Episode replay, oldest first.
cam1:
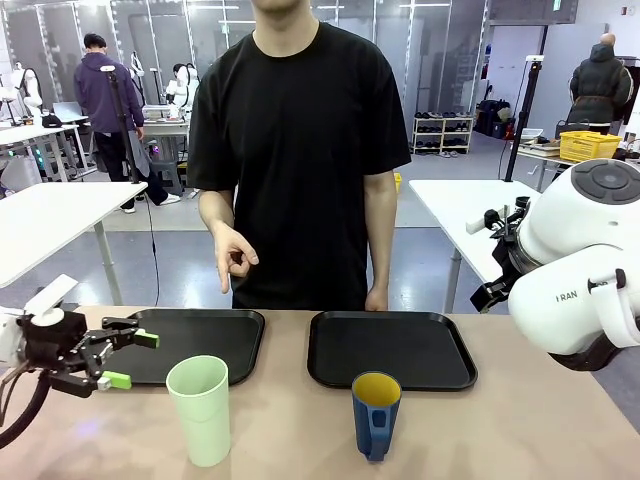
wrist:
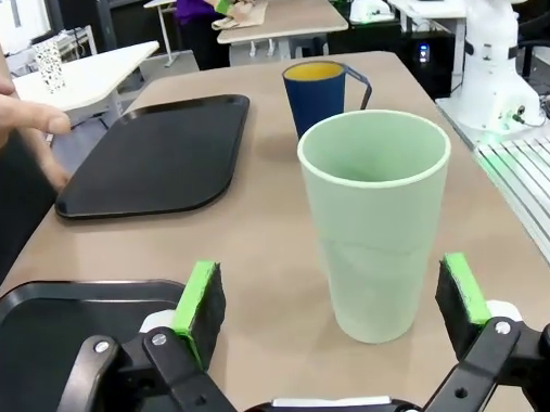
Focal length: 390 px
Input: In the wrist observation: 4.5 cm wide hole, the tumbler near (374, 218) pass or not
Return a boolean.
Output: False
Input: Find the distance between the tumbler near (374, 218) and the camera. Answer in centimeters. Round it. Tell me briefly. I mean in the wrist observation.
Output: The tumbler near (374, 218) is at a depth of 20 cm.
